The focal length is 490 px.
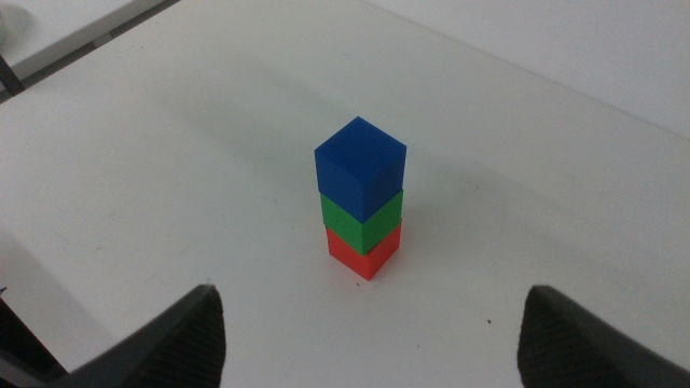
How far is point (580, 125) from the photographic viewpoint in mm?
584

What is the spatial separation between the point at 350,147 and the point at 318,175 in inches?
1.42

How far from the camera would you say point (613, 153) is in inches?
21.92

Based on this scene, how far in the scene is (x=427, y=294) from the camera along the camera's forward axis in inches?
17.63

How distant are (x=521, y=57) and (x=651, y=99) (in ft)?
0.508

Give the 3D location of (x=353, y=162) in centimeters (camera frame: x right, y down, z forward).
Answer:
(1.1, -2.5, 35.0)

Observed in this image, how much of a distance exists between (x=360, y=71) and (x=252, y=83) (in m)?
0.144

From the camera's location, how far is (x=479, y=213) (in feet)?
1.661

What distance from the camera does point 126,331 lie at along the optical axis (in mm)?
432

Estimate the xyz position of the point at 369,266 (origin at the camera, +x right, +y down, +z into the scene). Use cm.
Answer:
(2.8, 6.3, 43.9)

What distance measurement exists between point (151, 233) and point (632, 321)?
459 mm

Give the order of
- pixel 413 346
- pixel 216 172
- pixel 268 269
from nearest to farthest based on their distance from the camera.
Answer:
pixel 413 346 → pixel 268 269 → pixel 216 172

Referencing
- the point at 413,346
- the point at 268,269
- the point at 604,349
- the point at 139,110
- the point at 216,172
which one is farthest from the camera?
the point at 139,110

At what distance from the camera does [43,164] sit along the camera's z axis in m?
0.554

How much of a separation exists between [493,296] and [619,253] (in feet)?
0.457

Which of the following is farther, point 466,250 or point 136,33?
point 136,33

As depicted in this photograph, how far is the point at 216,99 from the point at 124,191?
16.4 centimetres

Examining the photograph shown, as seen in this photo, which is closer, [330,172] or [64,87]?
[330,172]

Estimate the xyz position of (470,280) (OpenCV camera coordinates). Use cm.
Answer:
(12.4, 7.9, 45.7)

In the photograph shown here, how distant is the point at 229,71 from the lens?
0.648 meters

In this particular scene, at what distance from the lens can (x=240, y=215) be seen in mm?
504

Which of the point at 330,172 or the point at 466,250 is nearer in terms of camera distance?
the point at 330,172

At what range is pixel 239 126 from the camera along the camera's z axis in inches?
22.96
